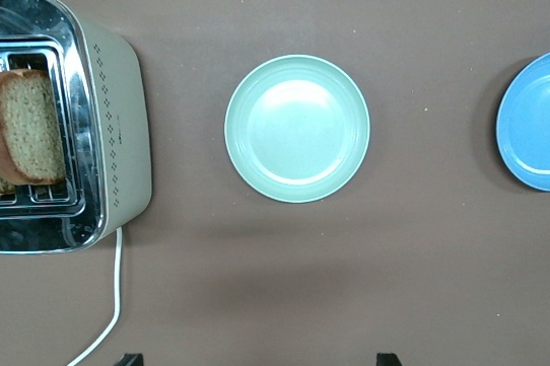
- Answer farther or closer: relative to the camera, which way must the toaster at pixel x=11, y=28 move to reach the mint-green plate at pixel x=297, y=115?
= farther
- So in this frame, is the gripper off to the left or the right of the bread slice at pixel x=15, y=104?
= right
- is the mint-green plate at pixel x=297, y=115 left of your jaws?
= no
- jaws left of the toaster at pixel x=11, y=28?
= no
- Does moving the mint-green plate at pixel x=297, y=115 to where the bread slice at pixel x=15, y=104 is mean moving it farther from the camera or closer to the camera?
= closer
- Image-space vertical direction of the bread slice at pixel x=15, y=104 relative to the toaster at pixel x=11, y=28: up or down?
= down
